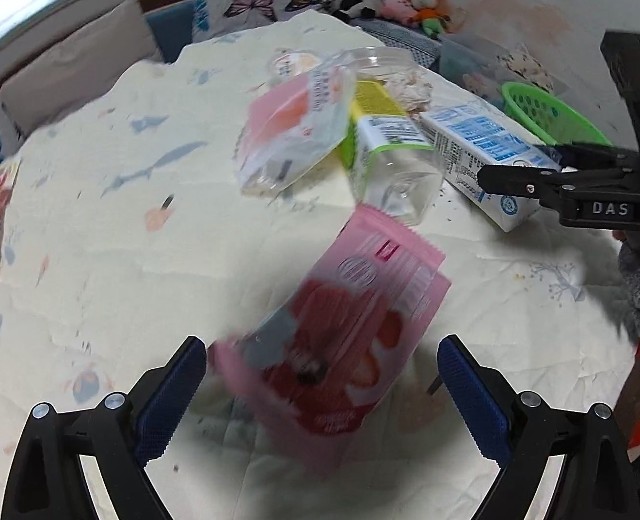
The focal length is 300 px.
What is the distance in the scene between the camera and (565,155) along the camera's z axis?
0.165 meters

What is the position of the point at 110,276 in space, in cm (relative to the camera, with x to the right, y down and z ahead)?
(-14.3, 1.2, 16.8)

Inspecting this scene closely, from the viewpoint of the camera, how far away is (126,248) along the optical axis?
18.0 centimetres

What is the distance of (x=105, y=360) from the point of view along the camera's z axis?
0.138 m

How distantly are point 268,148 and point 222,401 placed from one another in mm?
155

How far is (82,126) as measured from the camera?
10.96 inches

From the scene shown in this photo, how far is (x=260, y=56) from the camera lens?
35.7cm

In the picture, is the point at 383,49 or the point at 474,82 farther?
the point at 474,82

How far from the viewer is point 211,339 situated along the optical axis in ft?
0.491

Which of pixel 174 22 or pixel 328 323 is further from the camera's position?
pixel 174 22

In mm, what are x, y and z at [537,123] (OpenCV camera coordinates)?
(427, -265, 422)

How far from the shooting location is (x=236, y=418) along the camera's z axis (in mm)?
128

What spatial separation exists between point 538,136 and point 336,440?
0.394 metres

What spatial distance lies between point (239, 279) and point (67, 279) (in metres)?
0.144

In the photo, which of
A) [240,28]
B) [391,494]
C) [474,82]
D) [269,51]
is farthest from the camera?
[240,28]

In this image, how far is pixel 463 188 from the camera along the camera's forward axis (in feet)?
0.660

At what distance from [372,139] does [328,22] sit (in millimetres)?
462
